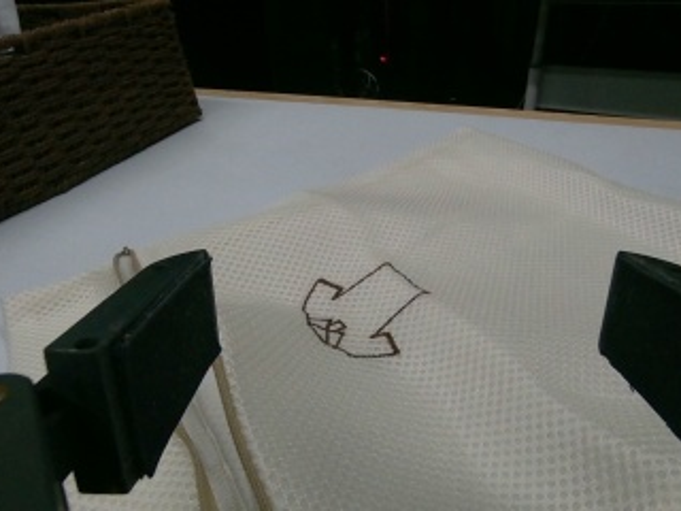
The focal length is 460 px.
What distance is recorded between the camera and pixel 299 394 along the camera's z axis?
0.613 feet

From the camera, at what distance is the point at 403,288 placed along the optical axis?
24.1cm

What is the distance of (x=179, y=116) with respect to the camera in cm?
50.5

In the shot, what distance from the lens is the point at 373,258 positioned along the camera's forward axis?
26.1cm

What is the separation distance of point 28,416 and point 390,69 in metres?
2.035

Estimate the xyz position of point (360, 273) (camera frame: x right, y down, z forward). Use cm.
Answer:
(1.1, 1.0, 25.4)

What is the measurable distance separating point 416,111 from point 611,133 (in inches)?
7.53

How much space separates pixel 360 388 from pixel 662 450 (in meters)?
0.113

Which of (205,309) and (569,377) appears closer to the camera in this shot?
(205,309)

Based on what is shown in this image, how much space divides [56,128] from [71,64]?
0.181 feet

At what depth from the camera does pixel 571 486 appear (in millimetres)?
151

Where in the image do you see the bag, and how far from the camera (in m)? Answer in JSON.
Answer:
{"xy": [511, 352], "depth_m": 0.197}

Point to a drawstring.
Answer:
(220, 416)

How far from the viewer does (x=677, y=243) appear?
0.250 metres

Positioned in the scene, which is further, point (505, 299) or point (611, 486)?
point (505, 299)

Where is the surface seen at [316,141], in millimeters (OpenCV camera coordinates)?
(-23, -110, 447)

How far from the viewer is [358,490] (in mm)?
156

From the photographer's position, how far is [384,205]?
293 millimetres

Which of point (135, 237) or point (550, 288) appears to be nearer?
point (550, 288)
